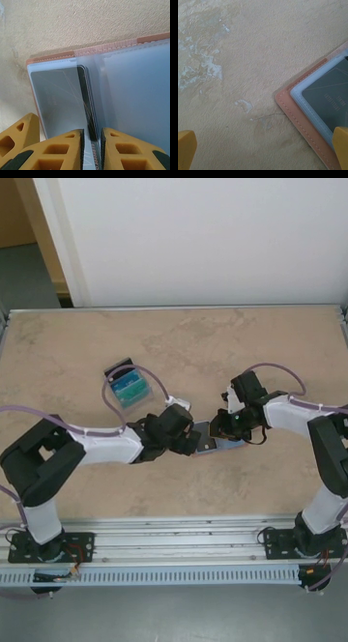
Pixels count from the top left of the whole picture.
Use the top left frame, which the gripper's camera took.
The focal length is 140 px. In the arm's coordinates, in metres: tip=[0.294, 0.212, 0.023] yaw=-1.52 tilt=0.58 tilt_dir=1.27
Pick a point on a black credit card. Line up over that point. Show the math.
Black credit card: pixel (55, 102)
Where the gripper would land: (96, 131)
Gap right in the picture ≈ -0.034 m
Gap up in the picture ≈ 0.015 m
Picture right, in the arm's axes = (cos(yaw), sin(yaw)) = (cos(-1.52), sin(-1.52)) = (0.051, -0.999)
Picture up, in the arm's axes = (-sin(yaw), cos(yaw)) = (0.999, 0.051)
Move = gap right × picture right + gap up × picture up = -0.034 × (0.051, -0.999) + 0.015 × (0.999, 0.051) = (0.013, 0.035) m
Target = tip + move = (0.294, 0.212) + (0.013, 0.035) = (0.307, 0.247) m
Length of the move = √(0.013² + 0.035²) = 0.037 m
Lined up to begin with (within 0.02 m)? 0.037 ≥ 0.02, so no
